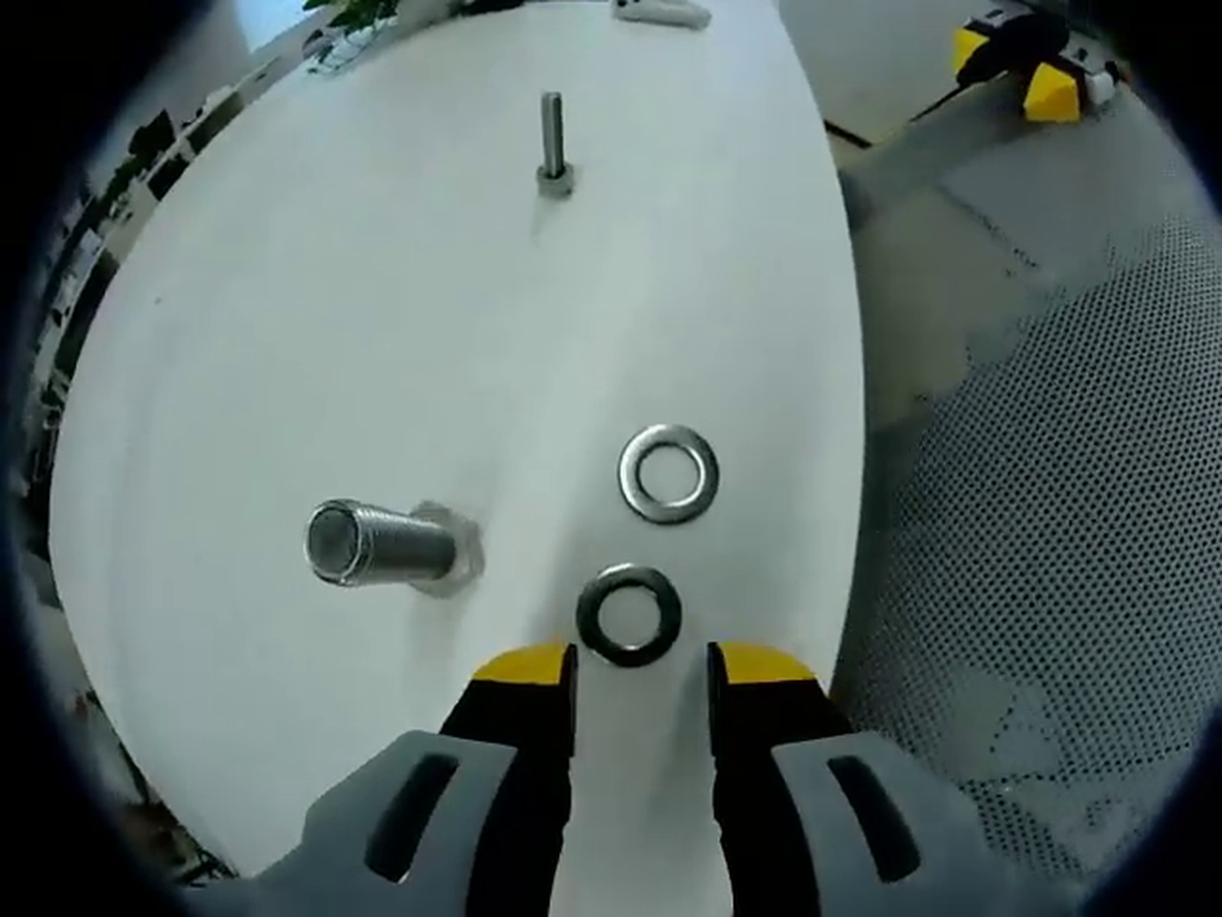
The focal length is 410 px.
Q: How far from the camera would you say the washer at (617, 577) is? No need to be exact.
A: ~14 centimetres
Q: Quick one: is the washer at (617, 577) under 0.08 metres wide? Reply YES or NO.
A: YES
